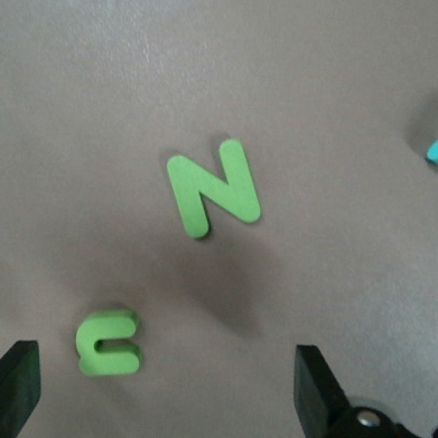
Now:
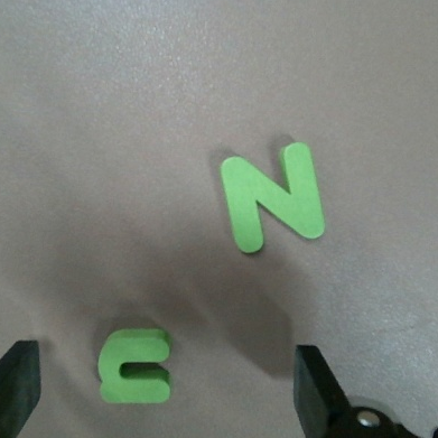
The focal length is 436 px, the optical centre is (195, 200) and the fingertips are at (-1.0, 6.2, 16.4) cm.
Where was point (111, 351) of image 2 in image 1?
[86, 330]
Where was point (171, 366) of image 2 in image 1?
[140, 341]
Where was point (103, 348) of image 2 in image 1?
[80, 328]
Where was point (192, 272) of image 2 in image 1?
[151, 258]
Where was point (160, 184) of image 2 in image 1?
[120, 182]
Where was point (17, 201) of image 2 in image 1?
[1, 206]
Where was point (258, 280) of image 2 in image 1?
[208, 261]
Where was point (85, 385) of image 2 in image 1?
[66, 361]
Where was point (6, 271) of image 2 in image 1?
out of view
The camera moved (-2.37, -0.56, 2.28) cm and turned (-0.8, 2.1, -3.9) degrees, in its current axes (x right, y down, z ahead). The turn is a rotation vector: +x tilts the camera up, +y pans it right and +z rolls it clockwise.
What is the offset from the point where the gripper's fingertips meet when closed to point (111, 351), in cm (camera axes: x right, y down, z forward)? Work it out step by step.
Match in image 1: (86, 330)
Lens distortion: small
With the camera's turn undone = (86, 330) rotated by (0.8, -2.1, 3.9) degrees = (61, 316)
Shift in x = 61 - 111 = -50 px
Pixels from centre = 61 - 195 = -134 px
Depth = (focal length * move right - pixels from centre * move ahead) / shift = (436 * (-2.37) - (-134) * 2.28) / (-50) = (-1033.32 - (-305.52)) / (-50) = -727.8 / (-50) = 14.6 cm
Right of the camera = (x - centre x) * depth / focal length = (111 - 195) * 14.6 / 436 = -2.8 cm
Down from the camera = (y - centre y) * depth / focal length = (351 - 200) * 14.6 / 436 = 5.1 cm
From the fingertips = (right, down, depth) - fingertips = (-2.8, 5.1, 14.6) - (-1.0, 6.2, 16.4) = (-1.8, -1.1, -1.8) cm
Between the fingers? maybe
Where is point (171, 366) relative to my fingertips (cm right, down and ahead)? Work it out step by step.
Match in image 1: (140, 341)
Lens distortion: small
With the camera's turn undone = (140, 341) rotated by (0.8, -2.1, 3.9) degrees = (115, 330)
Shift in x = 115 - 171 = -56 px
Pixels from centre = 115 - 195 = -80 px
Depth = (focal length * move right - pixels from centre * move ahead) / shift = (436 * (-2.37) - (-80) * 2.28) / (-56) = (-1033.32 - (-182.4)) / (-56) = -850.92 / (-56) = 15.2 cm
Right of the camera = (x - centre x) * depth / focal length = (171 - 195) * 15.2 / 436 = -0.8 cm
Down from the camera = (y - centre y) * depth / focal length = (366 - 200) * 15.2 / 436 = 5.8 cm
From the fingertips = (right, down, depth) - fingertips = (-0.8, 5.8, 15.2) - (-1.0, 6.2, 16.4) = (0.2, -0.4, -1.2) cm
Between the fingers? yes
